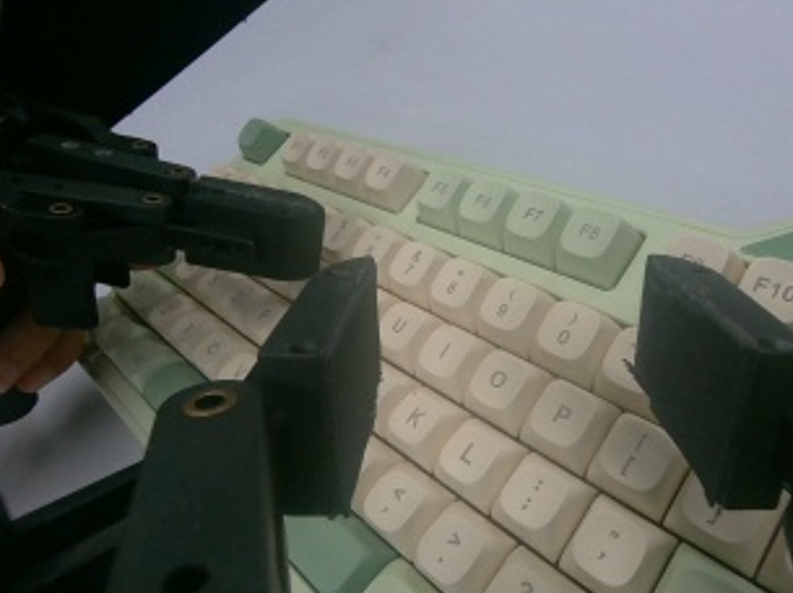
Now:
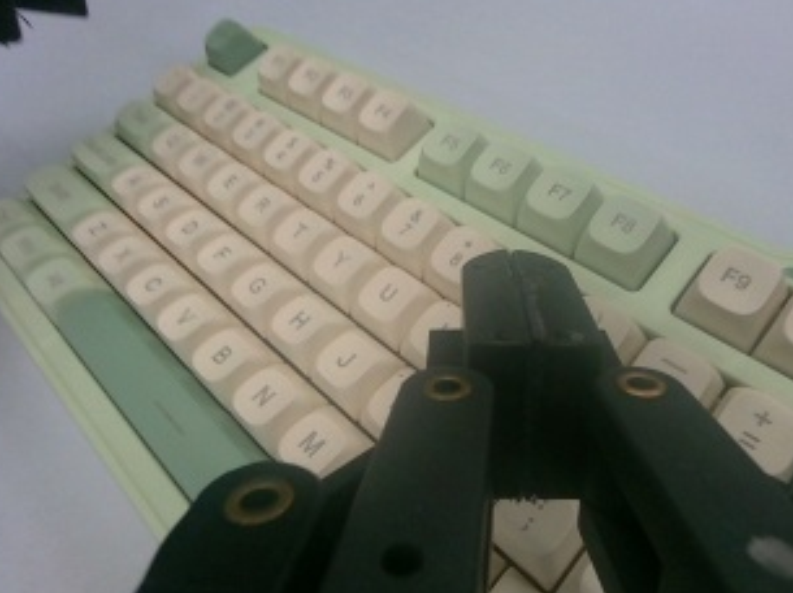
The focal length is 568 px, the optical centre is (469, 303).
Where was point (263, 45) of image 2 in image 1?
[286, 134]
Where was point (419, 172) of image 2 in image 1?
[420, 218]
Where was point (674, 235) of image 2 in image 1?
[640, 233]
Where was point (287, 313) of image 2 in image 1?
hidden
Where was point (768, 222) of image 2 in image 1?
[750, 206]
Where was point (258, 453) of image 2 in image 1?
hidden
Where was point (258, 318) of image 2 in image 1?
hidden
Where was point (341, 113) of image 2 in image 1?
[351, 179]
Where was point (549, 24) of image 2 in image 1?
[535, 64]
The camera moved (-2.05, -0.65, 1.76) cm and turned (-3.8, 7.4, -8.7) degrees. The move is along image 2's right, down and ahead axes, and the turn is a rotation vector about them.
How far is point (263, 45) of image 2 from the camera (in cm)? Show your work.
Same point in image 1: (286, 134)
Lens distortion: small
With the camera's turn undone = (286, 134) rotated by (3.8, -7.4, 8.7) degrees = (229, 49)
Shift in x = 229 − 263 = -34 px
Pixels from centre = 229 − 469 = -240 px
Depth = (focal length × move right − pixels from centre × move ahead) / shift = (568 × (-2.05) − (-240) × 1.76) / (-34) = (-1164.4 − (-422.4)) / (-34) = -742 / (-34) = 21.8 cm
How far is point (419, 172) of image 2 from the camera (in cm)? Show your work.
Same point in image 1: (420, 218)
Lens distortion: small
With the camera's turn undone = (420, 218) rotated by (3.8, -7.4, 8.7) degrees = (361, 165)
Shift in x = 361 − 419 = -58 px
Pixels from centre = 361 − 469 = -108 px
Depth = (focal length × move right − pixels from centre × move ahead) / shift = (568 × (-2.05) − (-108) × 1.76) / (-58) = (-1164.4 − (-190.08)) / (-58) = -974.32 / (-58) = 16.8 cm
